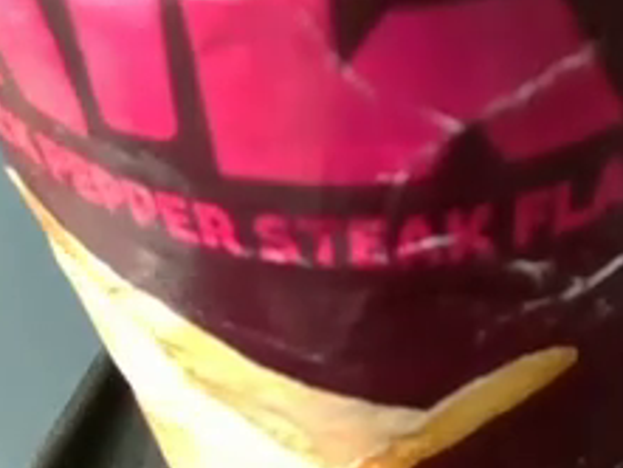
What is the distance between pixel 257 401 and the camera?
0.066 metres

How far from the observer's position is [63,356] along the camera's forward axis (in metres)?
0.207

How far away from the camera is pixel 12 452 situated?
19.1cm

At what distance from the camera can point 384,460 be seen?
68mm

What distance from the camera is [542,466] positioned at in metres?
0.072

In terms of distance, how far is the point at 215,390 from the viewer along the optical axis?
67 mm

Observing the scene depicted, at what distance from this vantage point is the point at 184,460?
80mm

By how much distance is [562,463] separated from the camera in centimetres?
7.2

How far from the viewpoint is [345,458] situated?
69mm
